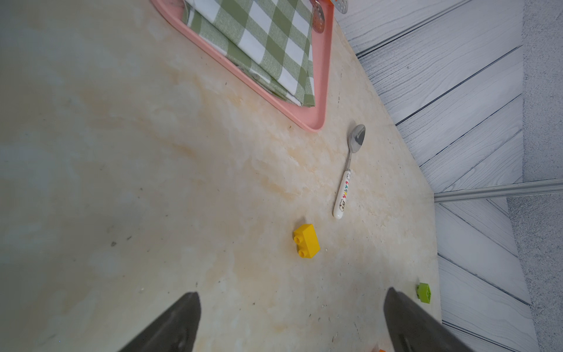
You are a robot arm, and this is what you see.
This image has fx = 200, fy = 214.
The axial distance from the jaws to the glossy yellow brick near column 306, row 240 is 11.1 cm.
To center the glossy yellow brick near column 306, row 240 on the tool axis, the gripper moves 2.1 cm to the right and 6.3 cm down.
